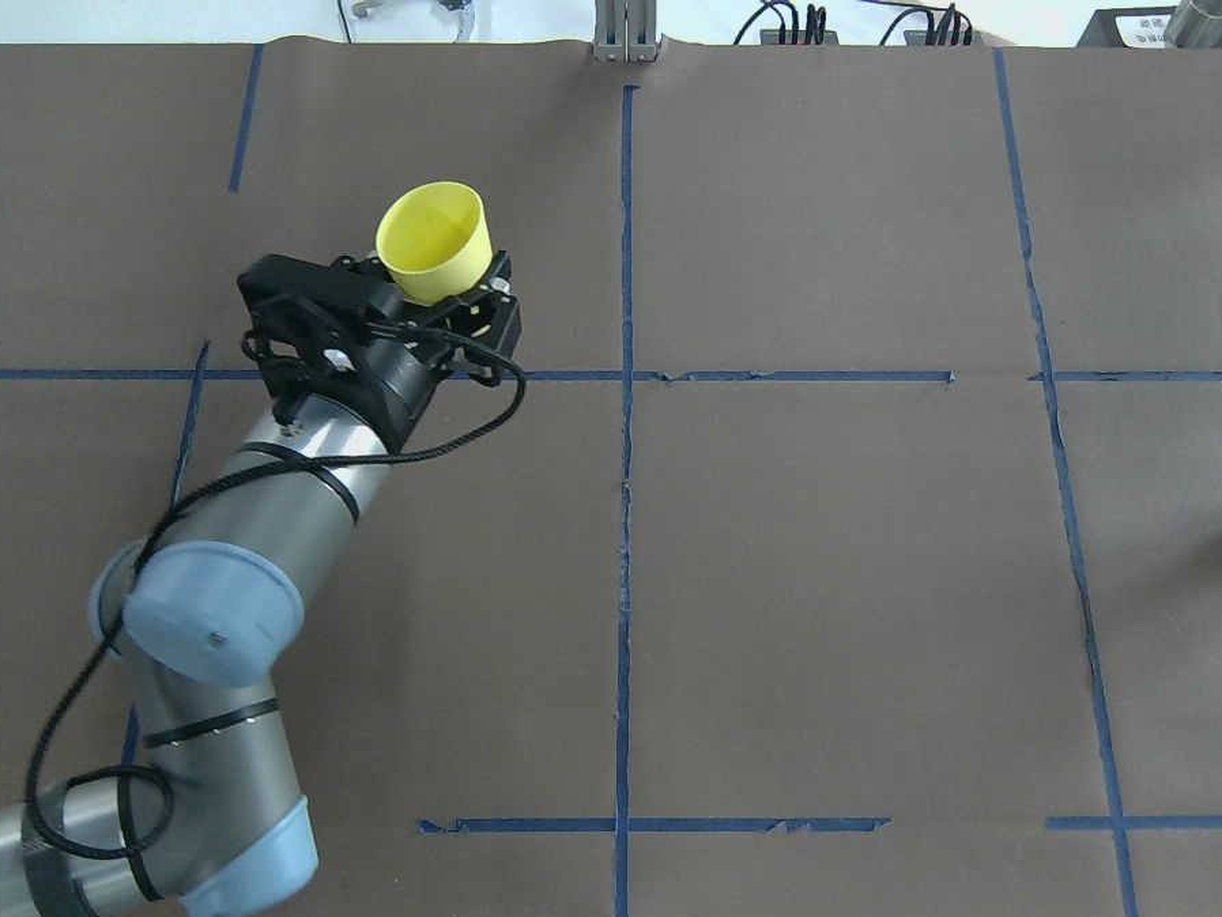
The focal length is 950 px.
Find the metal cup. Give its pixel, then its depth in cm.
(1195, 25), 107.4 cm
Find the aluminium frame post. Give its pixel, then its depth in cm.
(625, 30), 99.0 cm
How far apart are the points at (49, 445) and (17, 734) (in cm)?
25.6
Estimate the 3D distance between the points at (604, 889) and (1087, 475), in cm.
55.3
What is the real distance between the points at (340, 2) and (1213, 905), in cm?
133.1
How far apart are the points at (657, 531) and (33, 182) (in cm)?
73.6
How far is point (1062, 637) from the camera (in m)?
0.816
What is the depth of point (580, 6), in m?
1.191
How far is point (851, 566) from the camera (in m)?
0.832
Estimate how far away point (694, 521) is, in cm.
85.1
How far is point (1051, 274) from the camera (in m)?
0.941
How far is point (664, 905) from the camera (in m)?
0.736
